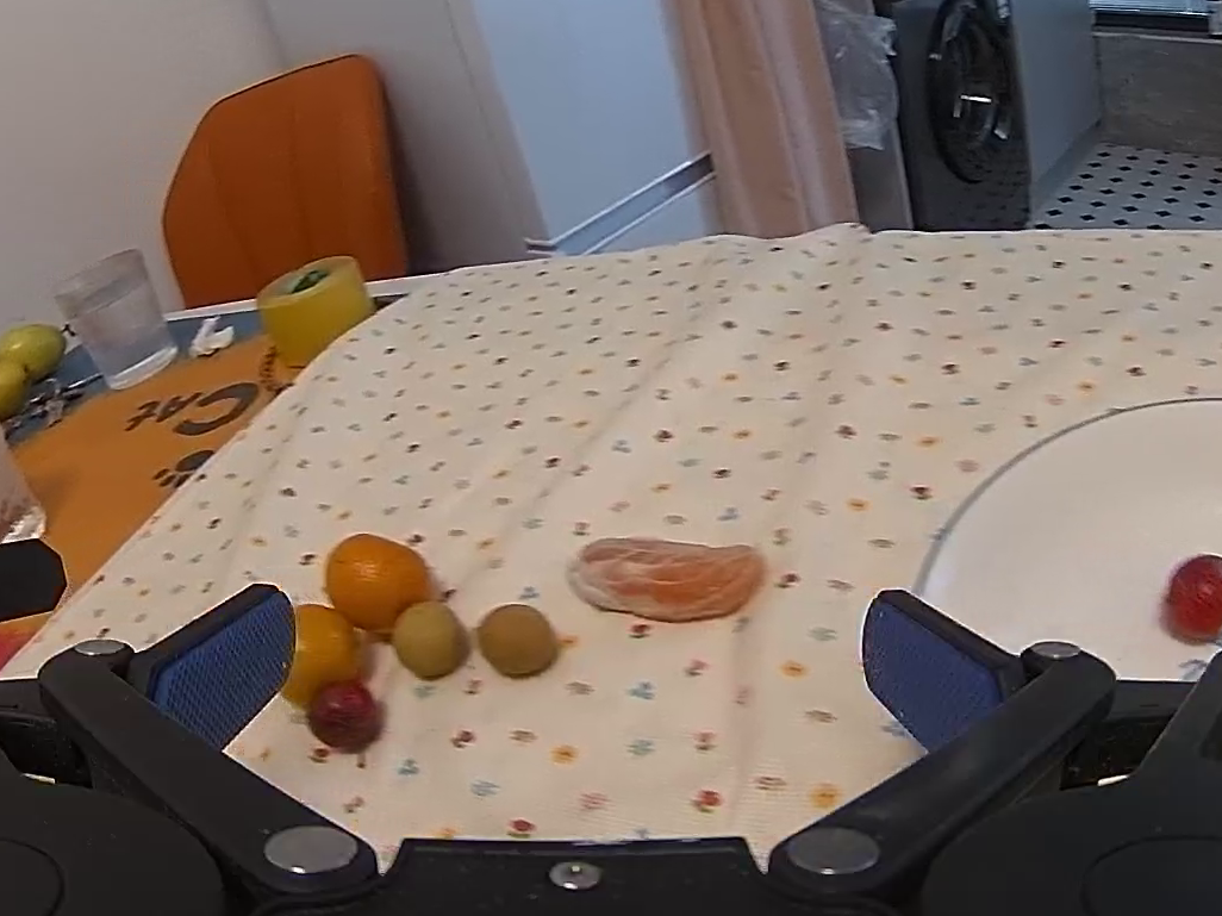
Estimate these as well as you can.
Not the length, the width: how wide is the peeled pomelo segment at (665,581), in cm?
Roughly 2.8 cm
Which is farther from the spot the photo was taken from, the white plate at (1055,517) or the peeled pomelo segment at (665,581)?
The peeled pomelo segment
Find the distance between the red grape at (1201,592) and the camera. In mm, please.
Roughly 211 mm
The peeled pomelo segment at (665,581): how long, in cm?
Roughly 7.0 cm
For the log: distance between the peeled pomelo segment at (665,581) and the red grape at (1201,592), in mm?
Roughly 179 mm
